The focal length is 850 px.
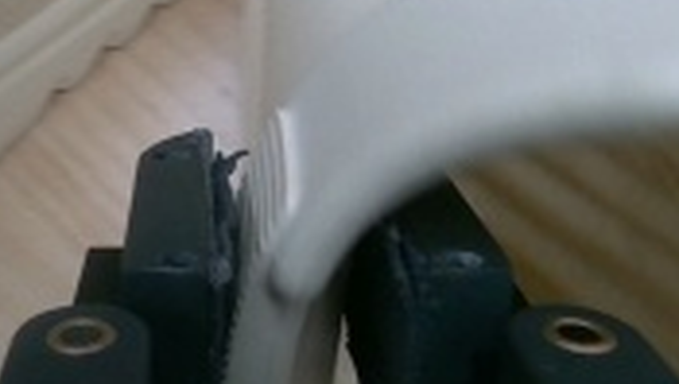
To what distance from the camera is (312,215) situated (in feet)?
0.269

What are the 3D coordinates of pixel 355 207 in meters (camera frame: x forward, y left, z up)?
(0.082, -0.001, -0.001)

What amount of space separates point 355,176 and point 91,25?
0.389 ft

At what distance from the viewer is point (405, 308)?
7.7 centimetres

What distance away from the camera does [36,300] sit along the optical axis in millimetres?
176

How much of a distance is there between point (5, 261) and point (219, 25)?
0.241ft

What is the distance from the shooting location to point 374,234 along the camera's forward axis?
0.086 metres

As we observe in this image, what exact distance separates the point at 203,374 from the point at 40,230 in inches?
4.56

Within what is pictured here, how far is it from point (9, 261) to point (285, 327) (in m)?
0.115

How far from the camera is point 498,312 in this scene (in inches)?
3.06

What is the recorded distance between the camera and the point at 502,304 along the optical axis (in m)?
0.078

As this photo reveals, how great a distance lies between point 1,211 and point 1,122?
2.1cm

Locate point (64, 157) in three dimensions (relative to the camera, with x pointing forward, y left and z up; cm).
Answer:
(18.6, 6.3, 0.8)

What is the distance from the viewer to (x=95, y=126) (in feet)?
0.618

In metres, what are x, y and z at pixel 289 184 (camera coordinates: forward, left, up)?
(0.084, 0.005, 0.001)

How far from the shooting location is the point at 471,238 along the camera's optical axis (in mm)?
81

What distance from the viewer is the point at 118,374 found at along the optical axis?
65 millimetres
